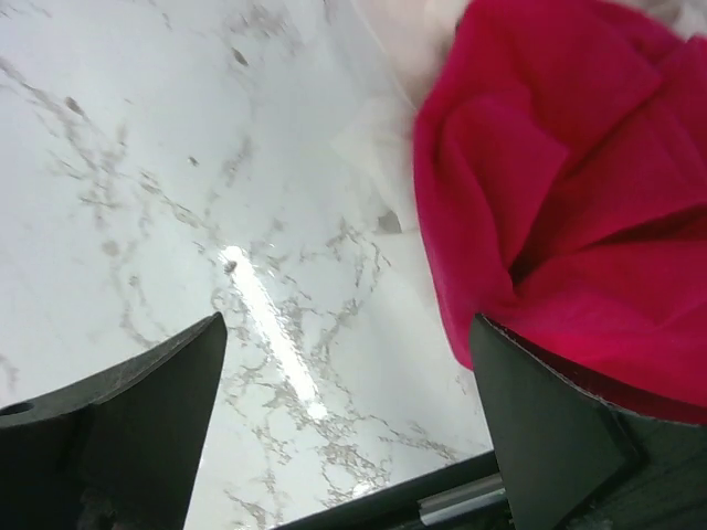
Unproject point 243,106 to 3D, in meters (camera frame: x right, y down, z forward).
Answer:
(-0.077, -0.114, 0.306)

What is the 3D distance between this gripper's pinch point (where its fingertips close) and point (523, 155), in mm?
150

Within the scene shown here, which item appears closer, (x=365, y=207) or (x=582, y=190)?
(x=582, y=190)

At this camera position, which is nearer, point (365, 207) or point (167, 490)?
point (167, 490)

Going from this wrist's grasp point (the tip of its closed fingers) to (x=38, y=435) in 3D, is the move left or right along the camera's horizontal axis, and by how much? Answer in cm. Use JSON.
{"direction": "left", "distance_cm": 4.3}

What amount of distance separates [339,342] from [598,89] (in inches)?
9.34

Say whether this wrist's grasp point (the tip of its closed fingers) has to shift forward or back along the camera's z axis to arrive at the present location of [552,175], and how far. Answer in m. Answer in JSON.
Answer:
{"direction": "forward", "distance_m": 0.079}

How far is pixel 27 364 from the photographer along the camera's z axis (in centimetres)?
36.1

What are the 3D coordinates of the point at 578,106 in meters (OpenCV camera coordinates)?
(0.120, -0.084, 0.226)

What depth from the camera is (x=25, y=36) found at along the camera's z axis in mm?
304

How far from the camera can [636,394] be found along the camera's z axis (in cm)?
8.2

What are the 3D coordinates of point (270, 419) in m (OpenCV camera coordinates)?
(-0.068, 0.128, 0.360)

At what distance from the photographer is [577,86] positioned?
0.737ft

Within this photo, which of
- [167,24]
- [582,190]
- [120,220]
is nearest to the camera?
[582,190]

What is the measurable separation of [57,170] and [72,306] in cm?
10.8

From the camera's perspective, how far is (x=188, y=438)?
115 mm

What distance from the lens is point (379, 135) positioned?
0.30 m

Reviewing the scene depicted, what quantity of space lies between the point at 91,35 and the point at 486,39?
10.58 inches

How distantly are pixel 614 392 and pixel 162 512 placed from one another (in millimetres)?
102

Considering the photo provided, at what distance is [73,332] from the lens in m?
0.35

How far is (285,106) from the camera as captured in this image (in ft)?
1.00

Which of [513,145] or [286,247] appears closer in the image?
[513,145]

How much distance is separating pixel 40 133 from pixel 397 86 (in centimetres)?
26.5

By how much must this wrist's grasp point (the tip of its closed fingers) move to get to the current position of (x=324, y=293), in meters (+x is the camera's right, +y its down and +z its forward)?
(-0.019, 0.000, 0.185)

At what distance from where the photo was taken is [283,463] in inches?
14.54

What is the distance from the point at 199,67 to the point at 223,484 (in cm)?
34.0

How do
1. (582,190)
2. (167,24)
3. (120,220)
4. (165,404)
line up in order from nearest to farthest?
1. (165,404)
2. (582,190)
3. (167,24)
4. (120,220)
